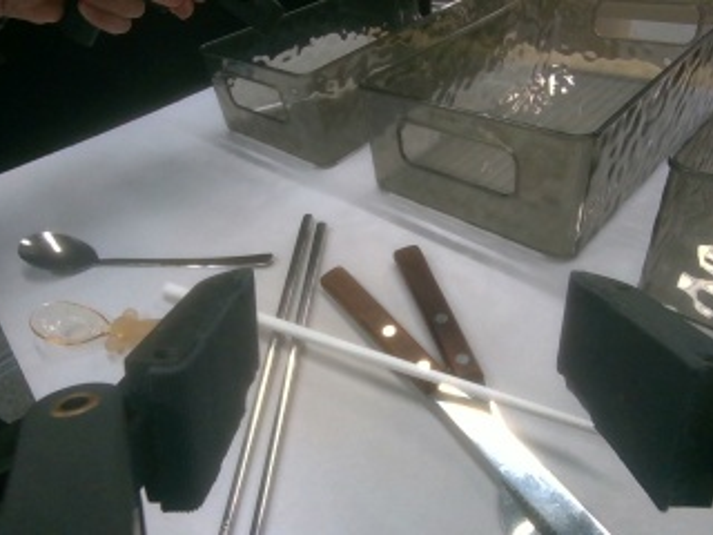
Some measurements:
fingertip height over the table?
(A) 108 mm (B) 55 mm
A
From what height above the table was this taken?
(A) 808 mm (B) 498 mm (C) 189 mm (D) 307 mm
C
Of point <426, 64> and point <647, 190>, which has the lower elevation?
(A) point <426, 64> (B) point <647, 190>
B
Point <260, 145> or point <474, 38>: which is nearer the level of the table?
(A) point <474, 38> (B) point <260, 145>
B
